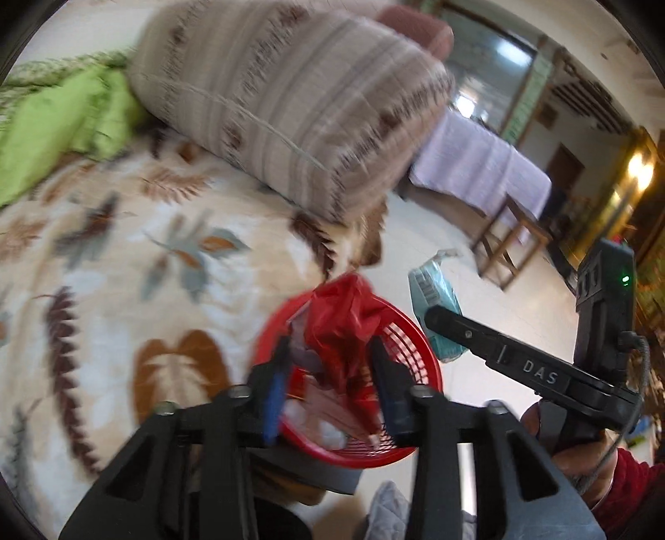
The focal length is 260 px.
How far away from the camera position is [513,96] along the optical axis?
1922 mm

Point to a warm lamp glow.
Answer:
[638,170]

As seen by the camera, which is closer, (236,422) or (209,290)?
(236,422)

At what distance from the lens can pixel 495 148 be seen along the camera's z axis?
4.130 ft

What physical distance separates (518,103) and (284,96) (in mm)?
3069

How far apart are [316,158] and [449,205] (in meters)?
2.088

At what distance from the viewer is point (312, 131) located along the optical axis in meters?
0.316

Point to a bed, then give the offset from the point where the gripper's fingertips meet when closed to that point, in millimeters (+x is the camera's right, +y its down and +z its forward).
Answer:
(124,258), offset (-257, -58, 110)

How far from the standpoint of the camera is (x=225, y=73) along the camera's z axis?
12.67 inches

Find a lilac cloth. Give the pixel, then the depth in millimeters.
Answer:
(477, 165), 1390 millimeters

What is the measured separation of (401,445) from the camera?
0.066 meters

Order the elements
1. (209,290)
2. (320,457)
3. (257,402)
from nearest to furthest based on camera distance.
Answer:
1. (257,402)
2. (320,457)
3. (209,290)

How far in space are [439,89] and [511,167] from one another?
154.1 cm

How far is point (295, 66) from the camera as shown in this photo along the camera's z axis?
283 millimetres

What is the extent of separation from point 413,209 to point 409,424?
178.0cm

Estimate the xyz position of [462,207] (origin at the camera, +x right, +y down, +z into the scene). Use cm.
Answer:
(125.8, -66.6, 216.6)

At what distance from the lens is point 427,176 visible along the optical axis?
1586 mm

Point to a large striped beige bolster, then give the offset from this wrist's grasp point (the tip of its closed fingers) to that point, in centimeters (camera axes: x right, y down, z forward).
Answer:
(290, 104), offset (-6.0, -29.1, 18.2)

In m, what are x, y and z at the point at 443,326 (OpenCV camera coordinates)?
(0.079, 0.035, 0.166)

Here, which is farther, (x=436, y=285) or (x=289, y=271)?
(x=289, y=271)

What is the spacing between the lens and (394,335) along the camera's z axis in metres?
0.325

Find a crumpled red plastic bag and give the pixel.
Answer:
(344, 320)
